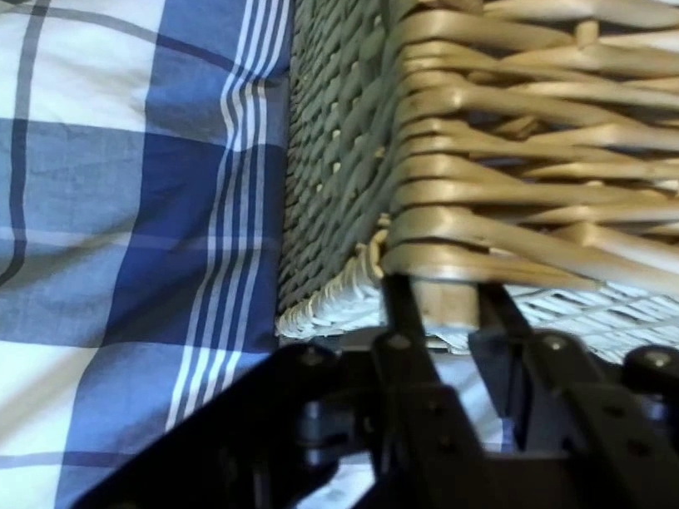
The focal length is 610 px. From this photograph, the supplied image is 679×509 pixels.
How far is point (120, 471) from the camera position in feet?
0.295

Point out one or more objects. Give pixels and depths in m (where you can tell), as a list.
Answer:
- wicker basket [339,123]
- pale wooden stub [451,308]: 0.156 m

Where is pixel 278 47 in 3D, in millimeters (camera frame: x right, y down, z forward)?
(-48, -163, 481)

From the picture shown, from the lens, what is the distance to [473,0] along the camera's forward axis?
6.63 inches

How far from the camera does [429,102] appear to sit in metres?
0.161

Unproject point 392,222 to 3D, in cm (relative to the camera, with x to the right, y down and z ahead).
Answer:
(1.4, -0.9, 16.7)

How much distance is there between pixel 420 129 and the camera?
16.2cm

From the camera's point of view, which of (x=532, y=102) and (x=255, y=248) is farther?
(x=255, y=248)

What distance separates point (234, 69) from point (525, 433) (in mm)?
396

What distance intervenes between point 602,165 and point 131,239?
1.064 feet

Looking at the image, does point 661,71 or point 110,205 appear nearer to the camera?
point 661,71

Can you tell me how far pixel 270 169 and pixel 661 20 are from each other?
0.317m

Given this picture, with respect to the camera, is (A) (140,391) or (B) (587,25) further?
(A) (140,391)

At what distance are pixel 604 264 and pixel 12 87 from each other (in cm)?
38.7

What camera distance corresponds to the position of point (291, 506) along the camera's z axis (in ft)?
0.378

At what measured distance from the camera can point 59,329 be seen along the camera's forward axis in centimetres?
39.2

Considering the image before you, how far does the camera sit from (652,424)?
0.096m

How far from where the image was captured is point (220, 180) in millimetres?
443
